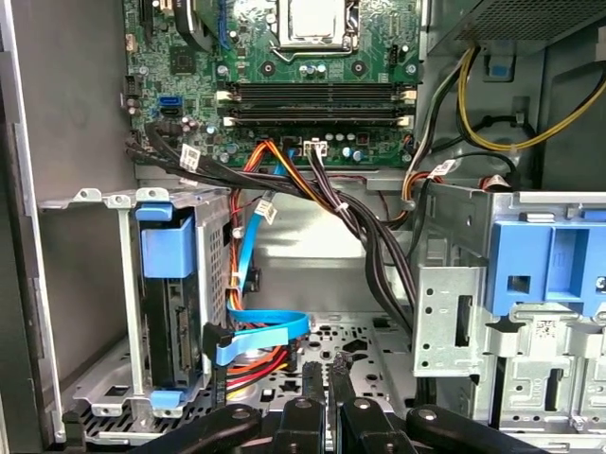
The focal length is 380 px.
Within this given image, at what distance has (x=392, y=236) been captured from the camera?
0.27m

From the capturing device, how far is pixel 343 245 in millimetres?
355

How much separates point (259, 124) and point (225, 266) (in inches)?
4.73

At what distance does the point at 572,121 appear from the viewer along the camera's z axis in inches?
9.93

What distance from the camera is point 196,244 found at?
0.20 meters

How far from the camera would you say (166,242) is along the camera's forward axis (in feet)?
0.64

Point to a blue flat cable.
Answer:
(266,331)

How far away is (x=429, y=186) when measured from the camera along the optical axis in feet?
0.86

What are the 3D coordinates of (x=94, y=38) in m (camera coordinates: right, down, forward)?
(-0.153, -0.143, 0.273)

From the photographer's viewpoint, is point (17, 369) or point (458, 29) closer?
point (17, 369)

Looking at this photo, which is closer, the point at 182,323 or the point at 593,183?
the point at 182,323

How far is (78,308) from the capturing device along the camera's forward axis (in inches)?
9.87

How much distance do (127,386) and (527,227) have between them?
0.787ft

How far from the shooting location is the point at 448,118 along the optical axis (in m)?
0.32

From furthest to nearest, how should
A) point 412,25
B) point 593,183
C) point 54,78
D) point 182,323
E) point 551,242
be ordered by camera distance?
1. point 412,25
2. point 593,183
3. point 54,78
4. point 182,323
5. point 551,242

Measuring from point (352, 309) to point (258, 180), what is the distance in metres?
0.17

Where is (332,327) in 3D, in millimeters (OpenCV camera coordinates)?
(29, 90, 355)

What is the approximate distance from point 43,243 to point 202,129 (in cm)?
15.4
